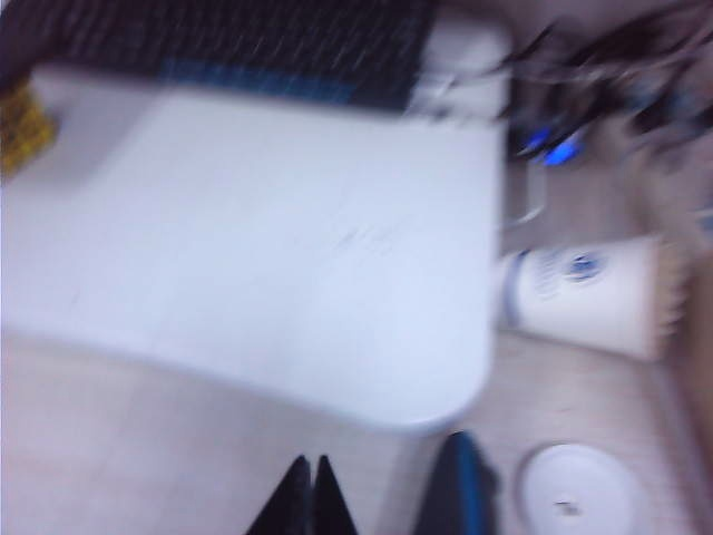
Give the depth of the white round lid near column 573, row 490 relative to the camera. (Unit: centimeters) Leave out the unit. 29.6
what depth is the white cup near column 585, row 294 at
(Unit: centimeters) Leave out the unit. 30.4
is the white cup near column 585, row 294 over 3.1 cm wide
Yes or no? yes
